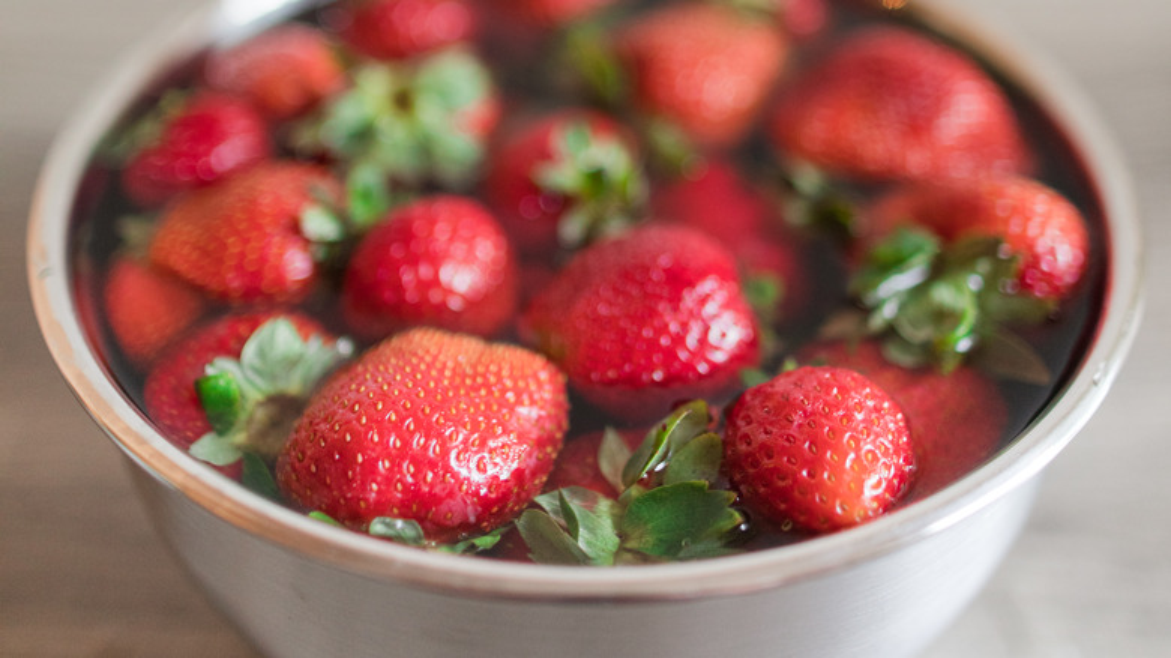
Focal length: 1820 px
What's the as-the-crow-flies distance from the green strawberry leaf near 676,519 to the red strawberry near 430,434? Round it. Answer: 4 centimetres.
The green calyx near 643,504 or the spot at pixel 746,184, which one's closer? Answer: The green calyx near 643,504.
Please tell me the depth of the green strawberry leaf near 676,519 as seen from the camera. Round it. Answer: 25 centimetres.
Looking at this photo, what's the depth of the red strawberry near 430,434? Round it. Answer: 26 centimetres.
